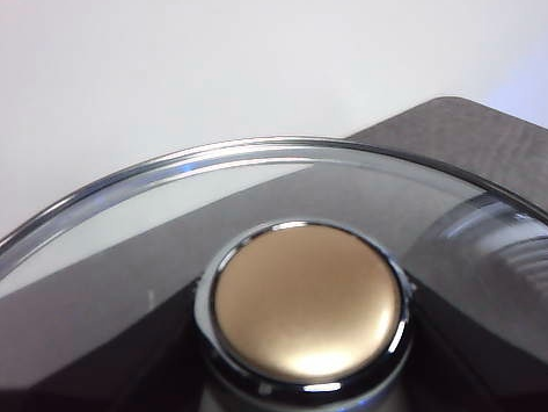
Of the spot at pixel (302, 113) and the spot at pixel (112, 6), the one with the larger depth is the spot at pixel (302, 113).
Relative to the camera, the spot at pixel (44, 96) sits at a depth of 67 cm.
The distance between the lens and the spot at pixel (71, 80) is 68 cm.
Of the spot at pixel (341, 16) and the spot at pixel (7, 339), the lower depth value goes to the spot at pixel (7, 339).
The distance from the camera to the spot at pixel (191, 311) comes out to 11 cm.
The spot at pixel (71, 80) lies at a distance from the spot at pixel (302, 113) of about 40 cm.
